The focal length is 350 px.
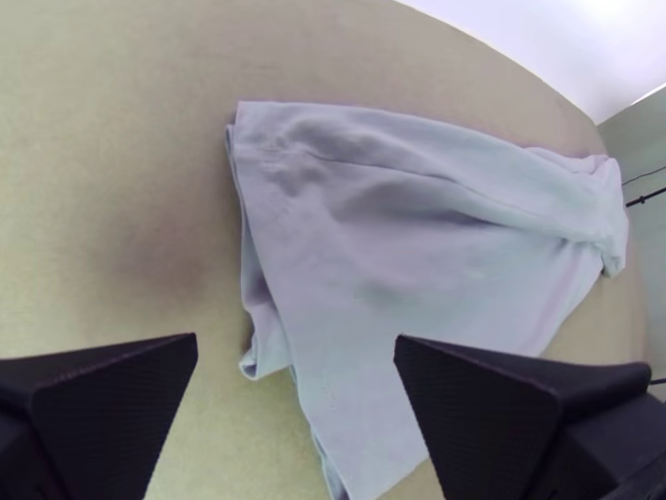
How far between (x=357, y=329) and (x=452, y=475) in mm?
90

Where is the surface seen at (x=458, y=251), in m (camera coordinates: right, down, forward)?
(0.073, 0.001, 0.192)

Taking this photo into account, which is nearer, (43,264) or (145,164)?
(43,264)

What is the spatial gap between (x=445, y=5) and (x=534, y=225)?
0.979 feet

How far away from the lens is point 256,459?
13.1 cm

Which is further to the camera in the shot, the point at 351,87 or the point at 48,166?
the point at 351,87

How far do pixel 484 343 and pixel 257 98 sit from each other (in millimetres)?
201

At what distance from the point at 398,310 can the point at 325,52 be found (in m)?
0.180

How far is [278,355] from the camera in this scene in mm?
143

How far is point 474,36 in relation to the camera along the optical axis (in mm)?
373

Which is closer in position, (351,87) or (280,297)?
(280,297)

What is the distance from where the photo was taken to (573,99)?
60.5cm

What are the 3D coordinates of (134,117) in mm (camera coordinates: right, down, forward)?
(-97, -67, 141)

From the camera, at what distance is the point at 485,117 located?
0.991 ft

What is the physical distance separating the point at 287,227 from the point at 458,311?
0.364ft

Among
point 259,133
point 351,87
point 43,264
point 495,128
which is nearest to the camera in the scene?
point 43,264

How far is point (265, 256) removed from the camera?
147 millimetres

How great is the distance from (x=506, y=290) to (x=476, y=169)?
0.083 m

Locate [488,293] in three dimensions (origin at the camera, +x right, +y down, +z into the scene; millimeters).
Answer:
(100, 27, 204)

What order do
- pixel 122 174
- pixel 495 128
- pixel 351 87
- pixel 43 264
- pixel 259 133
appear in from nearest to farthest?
pixel 43 264 < pixel 122 174 < pixel 259 133 < pixel 351 87 < pixel 495 128

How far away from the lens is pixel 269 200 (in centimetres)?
15.1

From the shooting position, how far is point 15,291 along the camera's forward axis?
0.097 meters

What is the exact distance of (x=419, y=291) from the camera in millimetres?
174
